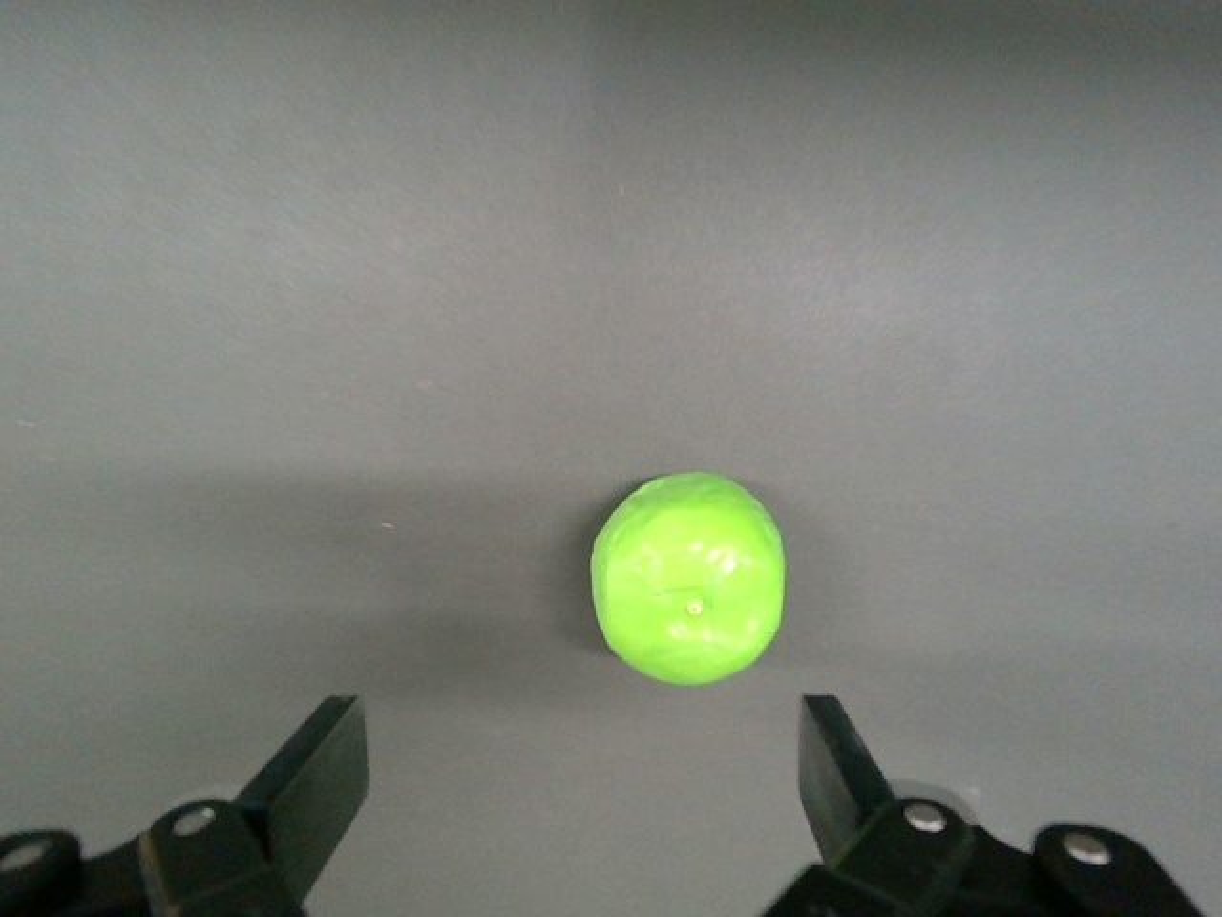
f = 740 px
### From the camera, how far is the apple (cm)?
24.2 centimetres

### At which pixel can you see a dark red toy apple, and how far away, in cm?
dark red toy apple not found

